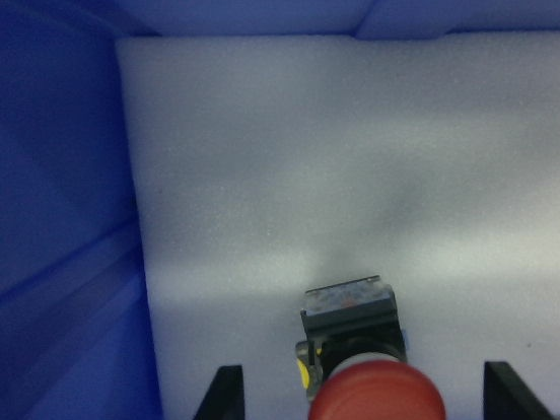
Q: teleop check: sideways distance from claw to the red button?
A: Right 0.3 cm
